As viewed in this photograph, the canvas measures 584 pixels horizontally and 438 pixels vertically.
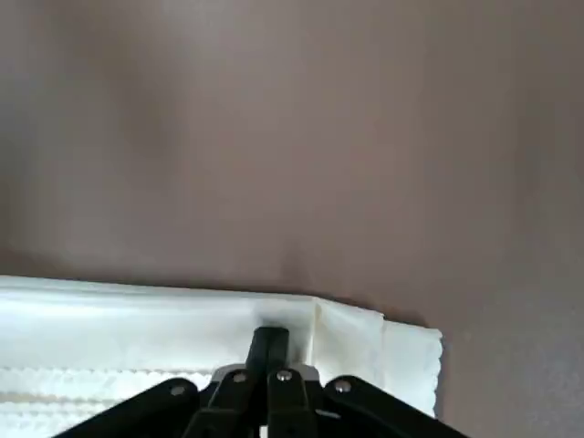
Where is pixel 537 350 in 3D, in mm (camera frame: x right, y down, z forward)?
(101, 54, 145)

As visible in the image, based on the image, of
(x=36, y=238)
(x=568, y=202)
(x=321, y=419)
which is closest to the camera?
(x=321, y=419)

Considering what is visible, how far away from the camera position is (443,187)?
0.15 m

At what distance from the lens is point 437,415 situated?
0.15 metres

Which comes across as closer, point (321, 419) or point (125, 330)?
point (321, 419)

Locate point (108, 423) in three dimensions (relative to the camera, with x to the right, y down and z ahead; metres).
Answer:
(-0.047, 0.051, 0.089)

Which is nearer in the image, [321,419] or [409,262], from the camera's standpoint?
[321,419]

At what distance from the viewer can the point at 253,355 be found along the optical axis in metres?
0.12

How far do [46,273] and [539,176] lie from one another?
22.8 cm

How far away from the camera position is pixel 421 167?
15.5cm

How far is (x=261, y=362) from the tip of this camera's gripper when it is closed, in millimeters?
36

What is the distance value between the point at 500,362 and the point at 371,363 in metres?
0.05

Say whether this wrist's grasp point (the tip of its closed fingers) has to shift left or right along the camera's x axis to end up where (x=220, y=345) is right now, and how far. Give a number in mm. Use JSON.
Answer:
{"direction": "left", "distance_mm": 24}

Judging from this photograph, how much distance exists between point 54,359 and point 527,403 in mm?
205

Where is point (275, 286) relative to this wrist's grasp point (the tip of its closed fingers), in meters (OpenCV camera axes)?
(0.000, -0.025, 0.002)

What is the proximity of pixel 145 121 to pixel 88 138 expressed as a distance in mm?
30

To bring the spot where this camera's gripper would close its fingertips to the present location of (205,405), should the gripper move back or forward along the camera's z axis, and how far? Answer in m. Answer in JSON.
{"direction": "back", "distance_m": 0.056}

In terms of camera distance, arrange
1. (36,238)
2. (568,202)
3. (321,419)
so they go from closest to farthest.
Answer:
(321,419)
(568,202)
(36,238)

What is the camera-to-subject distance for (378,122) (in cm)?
15.9

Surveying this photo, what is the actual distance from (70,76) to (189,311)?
131 mm

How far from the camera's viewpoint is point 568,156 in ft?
0.49

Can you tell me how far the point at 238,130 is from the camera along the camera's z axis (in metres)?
0.16

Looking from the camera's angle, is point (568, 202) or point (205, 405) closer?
point (205, 405)

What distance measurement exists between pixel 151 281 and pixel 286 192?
75 mm

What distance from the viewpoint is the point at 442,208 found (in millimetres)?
153

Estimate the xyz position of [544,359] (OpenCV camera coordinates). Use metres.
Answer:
(0.103, 0.057, 0.144)

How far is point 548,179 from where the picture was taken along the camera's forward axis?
15.0 cm
